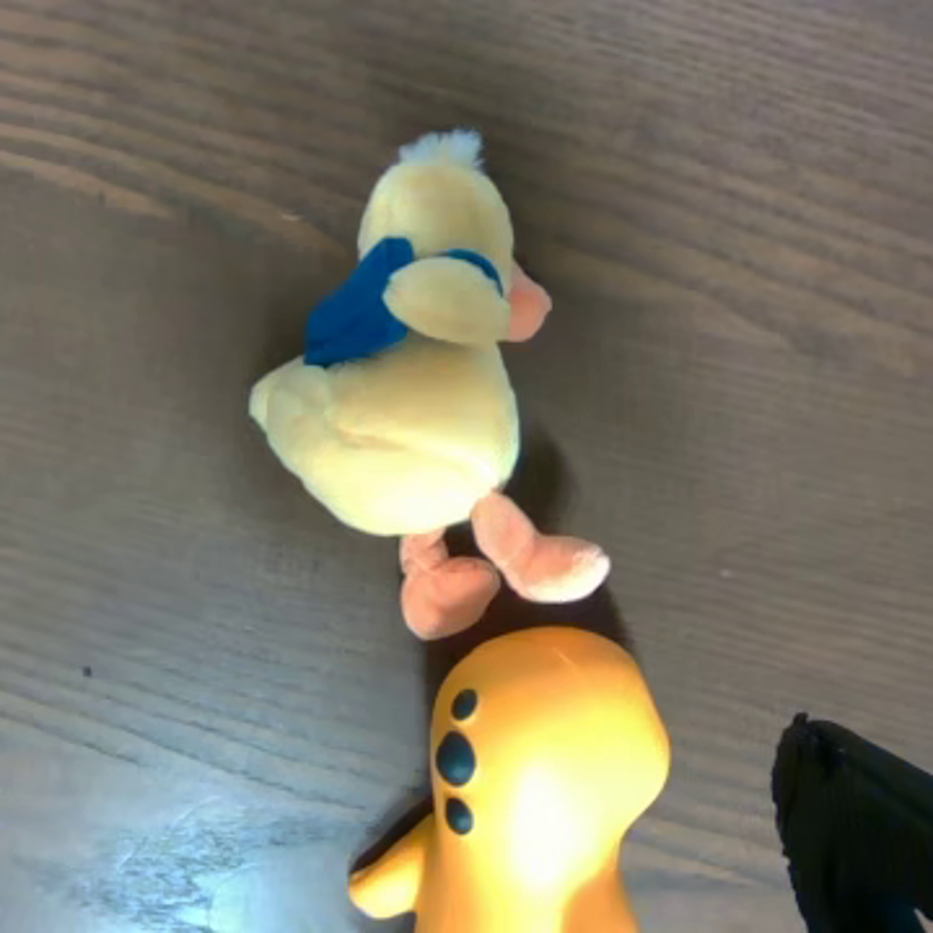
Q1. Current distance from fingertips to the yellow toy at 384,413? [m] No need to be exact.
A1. That's about 0.14 meters.

